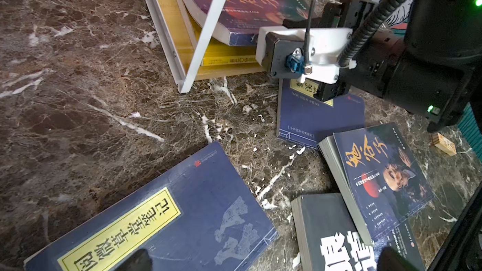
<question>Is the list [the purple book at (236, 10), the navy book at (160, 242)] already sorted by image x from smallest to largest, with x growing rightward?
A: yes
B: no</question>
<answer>B: no</answer>
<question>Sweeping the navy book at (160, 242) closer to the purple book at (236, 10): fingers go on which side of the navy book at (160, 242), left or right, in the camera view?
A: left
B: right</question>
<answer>A: left</answer>
